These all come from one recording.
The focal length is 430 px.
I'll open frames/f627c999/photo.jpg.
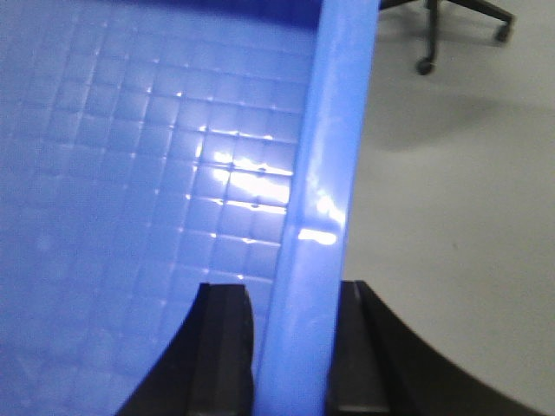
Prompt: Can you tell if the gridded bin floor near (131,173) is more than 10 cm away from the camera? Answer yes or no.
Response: Yes

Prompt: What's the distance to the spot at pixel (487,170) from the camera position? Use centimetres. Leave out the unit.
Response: 123.0

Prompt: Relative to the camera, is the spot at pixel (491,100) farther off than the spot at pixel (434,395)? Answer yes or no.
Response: Yes

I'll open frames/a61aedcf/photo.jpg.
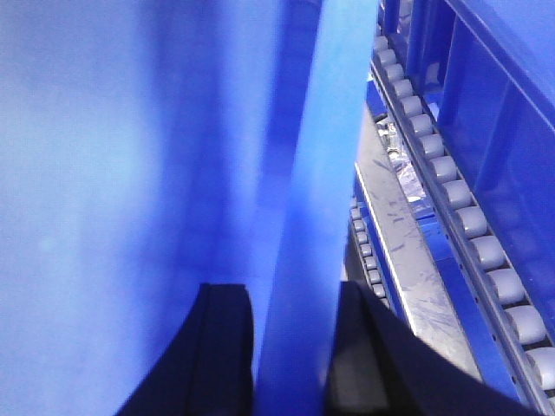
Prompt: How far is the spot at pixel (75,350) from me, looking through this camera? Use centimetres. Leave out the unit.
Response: 24.2

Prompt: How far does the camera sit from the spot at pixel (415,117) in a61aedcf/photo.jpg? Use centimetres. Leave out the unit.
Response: 50.8

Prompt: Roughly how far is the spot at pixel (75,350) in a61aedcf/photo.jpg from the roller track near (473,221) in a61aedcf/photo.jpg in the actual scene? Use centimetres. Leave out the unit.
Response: 35.4

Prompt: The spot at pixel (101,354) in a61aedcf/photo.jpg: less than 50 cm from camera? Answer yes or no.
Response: Yes

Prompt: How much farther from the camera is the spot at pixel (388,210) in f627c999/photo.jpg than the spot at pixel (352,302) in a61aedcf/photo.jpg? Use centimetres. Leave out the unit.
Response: 115.5

